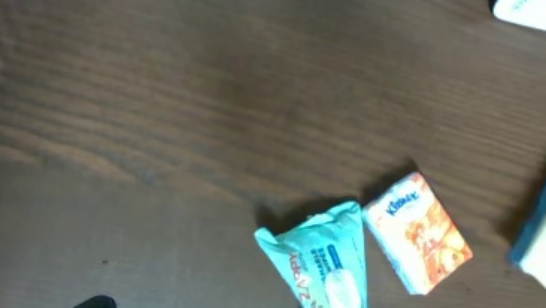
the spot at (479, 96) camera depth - 0.390 metres
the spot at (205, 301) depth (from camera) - 0.336 metres
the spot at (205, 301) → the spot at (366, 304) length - 0.108 metres
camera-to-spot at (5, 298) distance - 0.324 metres
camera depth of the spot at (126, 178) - 0.346 metres
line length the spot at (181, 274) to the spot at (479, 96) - 0.273 metres
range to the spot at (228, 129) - 0.360 metres
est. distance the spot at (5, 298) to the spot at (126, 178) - 0.099 metres
